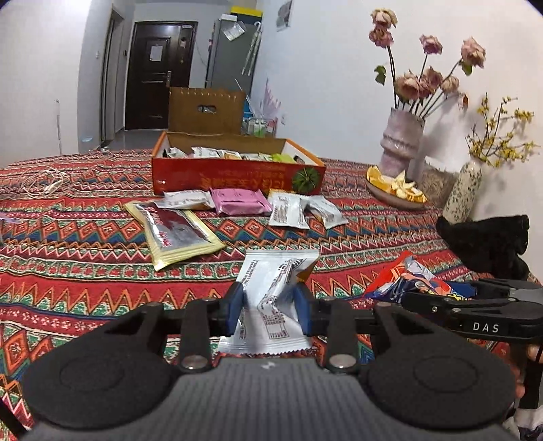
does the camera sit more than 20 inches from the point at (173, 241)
no
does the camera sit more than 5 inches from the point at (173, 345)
yes
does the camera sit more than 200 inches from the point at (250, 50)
no
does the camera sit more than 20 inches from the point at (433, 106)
yes
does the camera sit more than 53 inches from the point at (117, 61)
yes
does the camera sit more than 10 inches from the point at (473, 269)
yes
